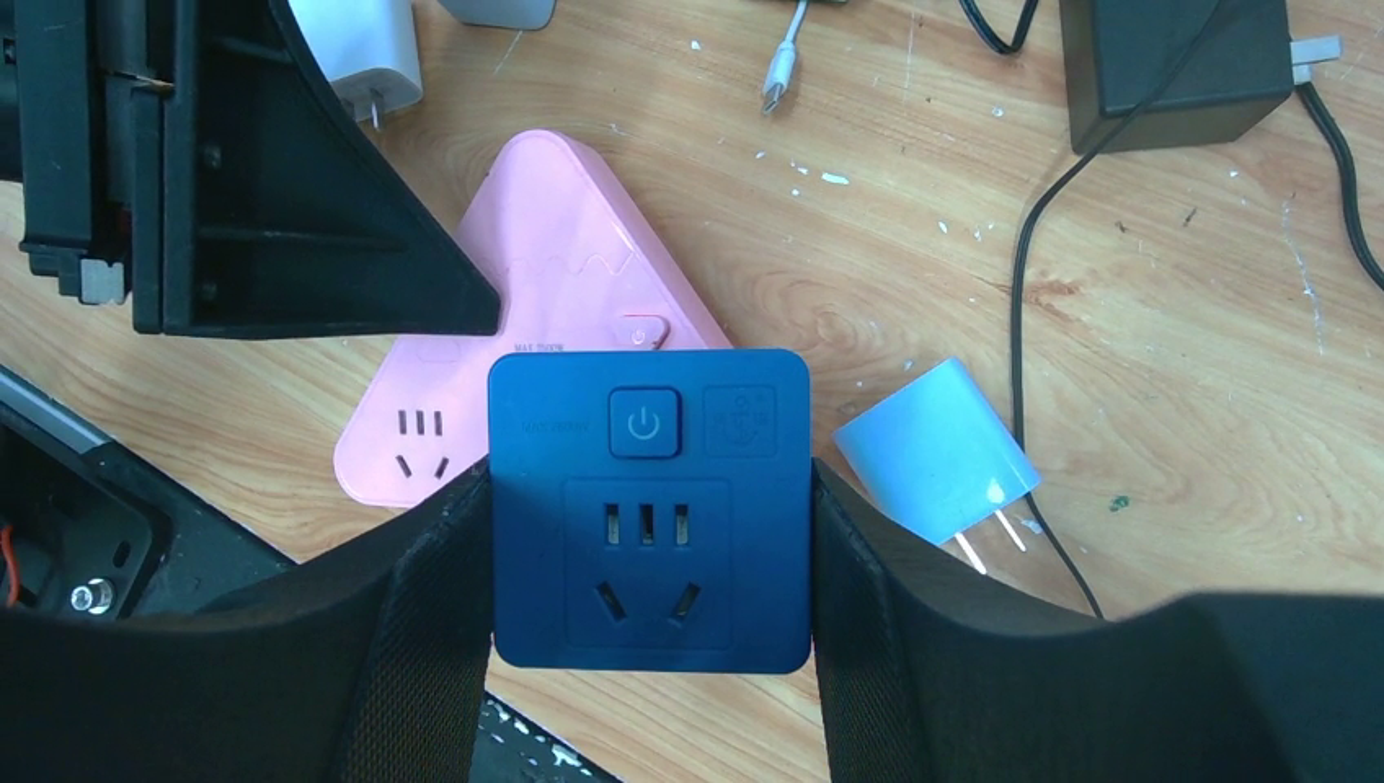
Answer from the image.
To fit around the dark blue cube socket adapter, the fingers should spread 5.7 cm.
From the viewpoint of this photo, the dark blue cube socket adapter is 12.3 cm away.
